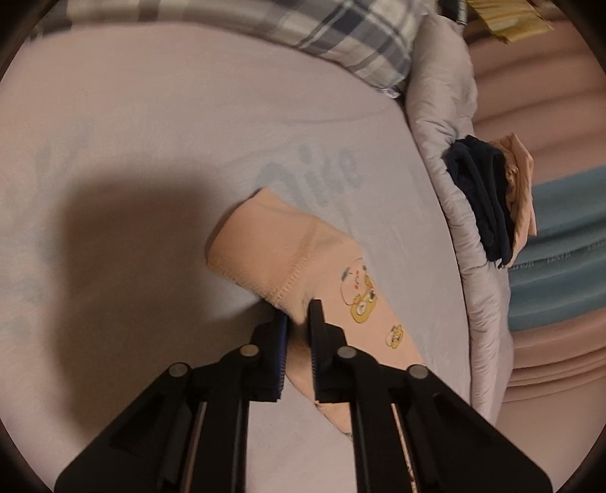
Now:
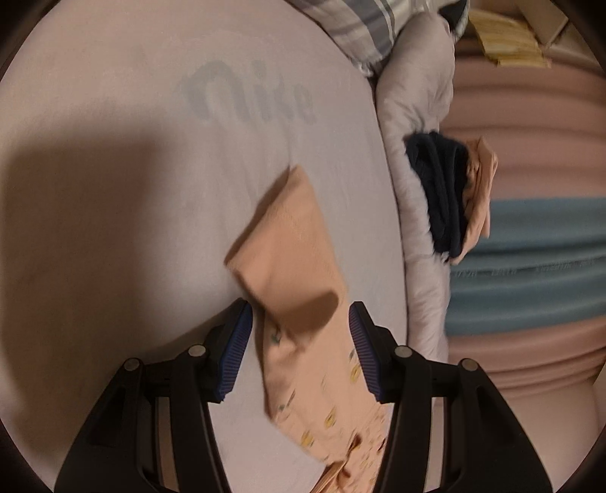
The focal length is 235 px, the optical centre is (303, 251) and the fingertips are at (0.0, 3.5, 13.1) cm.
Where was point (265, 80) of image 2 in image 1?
[312, 163]
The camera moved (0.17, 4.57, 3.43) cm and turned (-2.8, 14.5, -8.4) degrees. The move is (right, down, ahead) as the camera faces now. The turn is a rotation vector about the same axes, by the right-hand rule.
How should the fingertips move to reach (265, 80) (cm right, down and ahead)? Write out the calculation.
Match in image 1: (312, 163)
Lens distortion: too large to triangulate
Depth ≈ 14.1 cm
Right of the camera ≈ -2.9 cm
Down from the camera ≈ -12.8 cm
From the fingertips = (right, down, depth) - fingertips = (-2.9, -12.8, 14.1) - (0.0, 3.5, 13.1) = (-2.9, -16.3, 1.0) cm
Is that point where the fingertips would close? no
